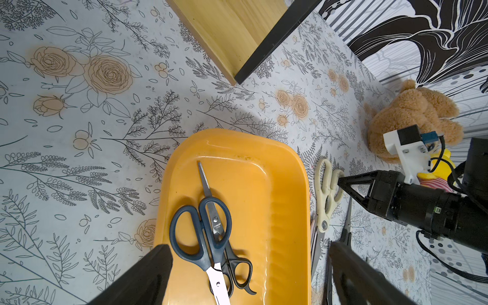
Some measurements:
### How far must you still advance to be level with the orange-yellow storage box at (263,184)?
5.6 in.

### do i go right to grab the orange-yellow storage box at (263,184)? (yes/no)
Yes.

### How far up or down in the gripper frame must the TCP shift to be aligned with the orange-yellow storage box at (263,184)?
Down by 2.5 in.

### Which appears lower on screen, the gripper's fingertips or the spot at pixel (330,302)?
The spot at pixel (330,302).

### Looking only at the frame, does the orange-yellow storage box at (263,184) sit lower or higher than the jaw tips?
Higher.

